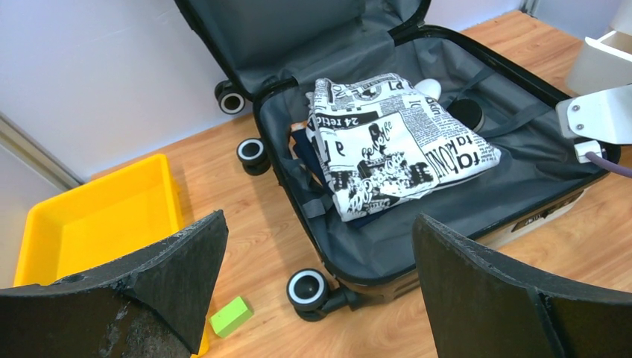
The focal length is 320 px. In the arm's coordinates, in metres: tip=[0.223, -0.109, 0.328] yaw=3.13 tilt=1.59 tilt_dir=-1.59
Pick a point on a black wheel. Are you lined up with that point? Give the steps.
Black wheel: at (308, 289)
Going straight down, the gripper lands: below the picture
Offset right in the picture ~ -0.063 m
Offset up in the picture ~ 0.076 m
Picture right, in the arm's axes = (cos(yaw), sin(yaw)) = (cos(3.13), sin(3.13)) = (-1.000, 0.012)
Picture up, in the arm's axes = (-sin(yaw), cos(yaw)) = (-0.012, -1.000)
Move = offset right * picture right + offset up * picture up = -0.063 * (-1.000, 0.012) + 0.076 * (-0.012, -1.000) = (0.062, -0.077) m
New position = tip + move = (0.223, -0.109) + (0.062, -0.077) = (0.285, -0.186) m
Length of the move = sqrt(0.062**2 + (-0.077)**2) = 0.099 m
Lined up (within 0.02 m)? 0.099 >= 0.02, so no
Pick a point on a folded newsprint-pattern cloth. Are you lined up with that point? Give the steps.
Folded newsprint-pattern cloth: at (394, 149)
Going straight down, the gripper lands: below the picture
Offset right in the picture ~ 0.070 m
Offset up in the picture ~ 0.253 m
Picture right, in the arm's axes = (cos(yaw), sin(yaw)) = (cos(3.13), sin(3.13)) = (-1.000, 0.012)
Picture up, in the arm's axes = (-sin(yaw), cos(yaw)) = (-0.012, -1.000)
Move = offset right * picture right + offset up * picture up = 0.070 * (-1.000, 0.012) + 0.253 * (-0.012, -1.000) = (-0.073, -0.252) m
New position = tip + move = (0.223, -0.109) + (-0.073, -0.252) = (0.150, -0.361) m
Length of the move = sqrt((-0.073)**2 + (-0.252)**2) = 0.262 m
Lined up (within 0.02 m)? 0.262 >= 0.02, so no
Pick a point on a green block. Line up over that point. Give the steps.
Green block: at (230, 315)
Going straight down, the gripper lands: below the picture
Offset right in the picture ~ -0.172 m
Offset up in the picture ~ 0.055 m
Picture right, in the arm's axes = (cos(yaw), sin(yaw)) = (cos(3.13), sin(3.13)) = (-1.000, 0.012)
Picture up, in the arm's axes = (-sin(yaw), cos(yaw)) = (-0.012, -1.000)
Move = offset right * picture right + offset up * picture up = -0.172 * (-1.000, 0.012) + 0.055 * (-0.012, -1.000) = (0.171, -0.057) m
New position = tip + move = (0.223, -0.109) + (0.171, -0.057) = (0.394, -0.166) m
Length of the move = sqrt(0.171**2 + (-0.057)**2) = 0.180 m
Already lined up (within 0.02 m)? 0.180 >= 0.02, so no
